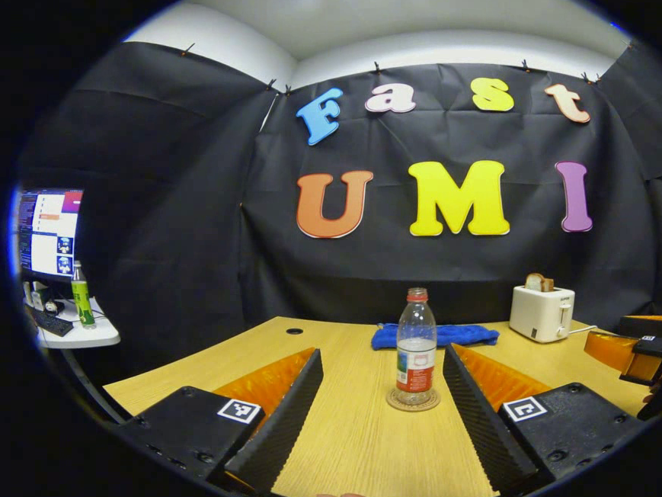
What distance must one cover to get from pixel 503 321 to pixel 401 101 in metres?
1.072

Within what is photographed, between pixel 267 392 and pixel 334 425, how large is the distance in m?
0.256

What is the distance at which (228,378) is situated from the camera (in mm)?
372

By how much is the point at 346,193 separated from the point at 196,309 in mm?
720

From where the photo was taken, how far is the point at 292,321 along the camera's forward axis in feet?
2.541

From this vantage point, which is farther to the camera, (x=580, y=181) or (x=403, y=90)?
(x=403, y=90)

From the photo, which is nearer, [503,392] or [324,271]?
[503,392]

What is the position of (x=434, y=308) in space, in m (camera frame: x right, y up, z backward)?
(0.310, -0.211, -0.674)

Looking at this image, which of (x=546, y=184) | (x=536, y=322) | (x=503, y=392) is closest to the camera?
(x=503, y=392)

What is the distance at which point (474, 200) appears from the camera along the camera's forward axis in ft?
2.168

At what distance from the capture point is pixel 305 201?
35.00 inches

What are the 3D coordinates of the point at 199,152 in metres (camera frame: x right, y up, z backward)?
(-0.575, 0.439, -0.835)

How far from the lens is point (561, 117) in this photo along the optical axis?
0.507 m

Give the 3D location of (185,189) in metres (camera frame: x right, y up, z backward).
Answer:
(-0.570, 0.246, -0.786)

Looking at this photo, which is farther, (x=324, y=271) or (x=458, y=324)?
(x=324, y=271)

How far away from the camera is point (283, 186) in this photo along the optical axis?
95.7 cm

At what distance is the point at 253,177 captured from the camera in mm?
1032

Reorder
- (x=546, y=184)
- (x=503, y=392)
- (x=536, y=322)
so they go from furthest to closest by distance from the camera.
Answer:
(x=546, y=184) > (x=536, y=322) > (x=503, y=392)

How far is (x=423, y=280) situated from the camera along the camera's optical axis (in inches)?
27.14

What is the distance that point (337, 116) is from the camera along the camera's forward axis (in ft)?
3.176

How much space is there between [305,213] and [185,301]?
0.576 meters

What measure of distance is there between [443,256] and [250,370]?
625mm

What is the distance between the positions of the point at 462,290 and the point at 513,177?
47.0cm
